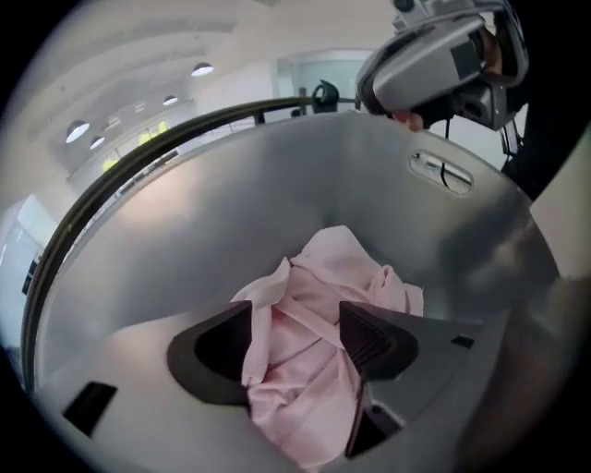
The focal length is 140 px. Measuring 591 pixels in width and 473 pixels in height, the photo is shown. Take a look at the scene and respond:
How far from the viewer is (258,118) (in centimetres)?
62.2

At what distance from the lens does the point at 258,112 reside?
0.595 m

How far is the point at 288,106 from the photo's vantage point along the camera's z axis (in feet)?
2.351

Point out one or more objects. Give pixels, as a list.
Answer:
- pink laundry [324,269]

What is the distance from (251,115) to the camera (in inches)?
22.87
